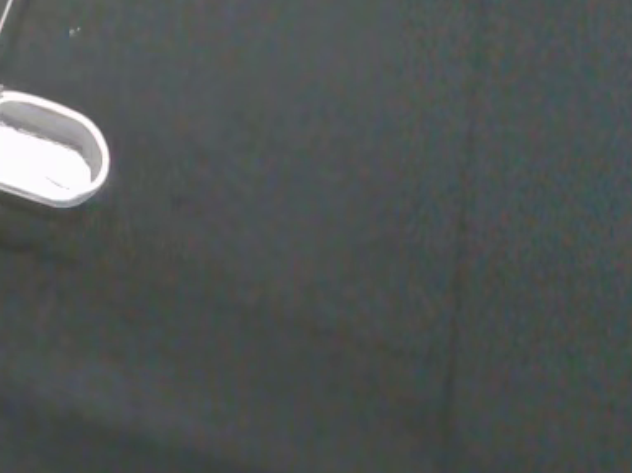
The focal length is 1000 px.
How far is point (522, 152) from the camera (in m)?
0.447
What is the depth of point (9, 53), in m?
0.397
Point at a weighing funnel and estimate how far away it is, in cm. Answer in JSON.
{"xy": [25, 147], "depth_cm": 37.9}
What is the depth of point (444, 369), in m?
0.396
